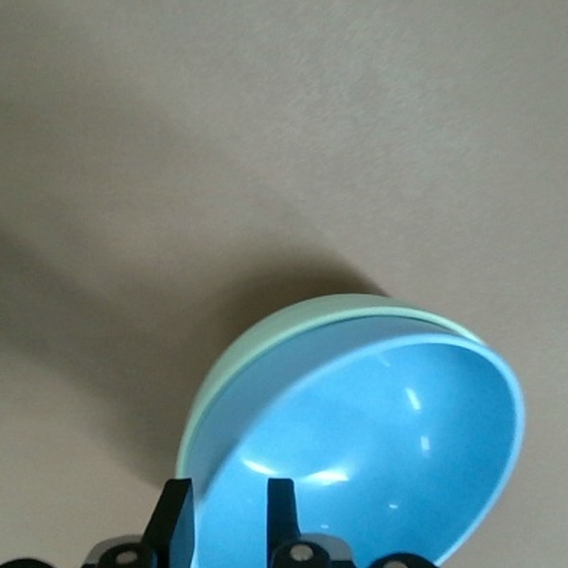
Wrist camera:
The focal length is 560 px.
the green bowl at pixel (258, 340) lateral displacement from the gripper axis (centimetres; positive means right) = +0.8
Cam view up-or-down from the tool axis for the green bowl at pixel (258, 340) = up
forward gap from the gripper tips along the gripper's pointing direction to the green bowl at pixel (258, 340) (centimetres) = 3.2
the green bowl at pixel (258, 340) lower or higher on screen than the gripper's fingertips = higher
